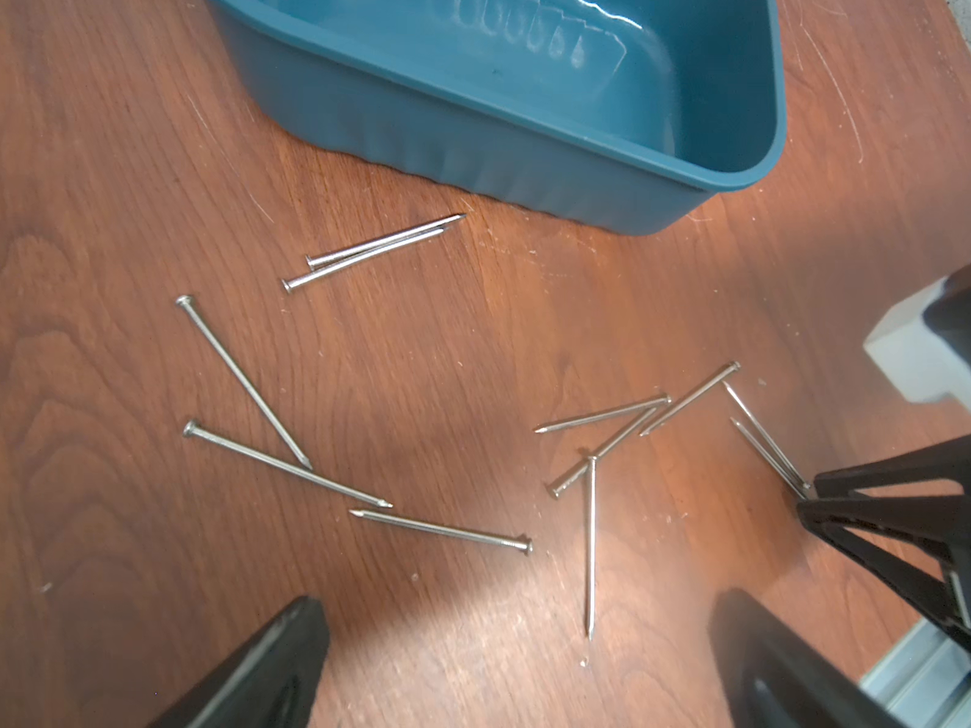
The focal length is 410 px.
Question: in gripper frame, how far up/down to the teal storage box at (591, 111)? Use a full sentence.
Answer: The up/down offset of the teal storage box at (591, 111) from the tool axis, in gripper coordinates, is 10.5 cm up.

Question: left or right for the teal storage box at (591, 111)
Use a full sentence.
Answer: Compared with the jaws, the teal storage box at (591, 111) is off to the right.

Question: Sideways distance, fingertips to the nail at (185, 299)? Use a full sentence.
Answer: Measured sideways from the fingers, the position of the nail at (185, 299) is 12.5 cm to the left.

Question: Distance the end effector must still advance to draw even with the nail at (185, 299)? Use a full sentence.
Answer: The forward offset of the nail at (185, 299) from the gripper's fingertips along the gripper's pointing direction is 8.3 cm.

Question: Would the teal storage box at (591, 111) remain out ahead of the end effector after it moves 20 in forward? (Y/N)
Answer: N

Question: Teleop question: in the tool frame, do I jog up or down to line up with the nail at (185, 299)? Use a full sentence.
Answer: In the gripper frame, the vertical direction toward the nail at (185, 299) is up.

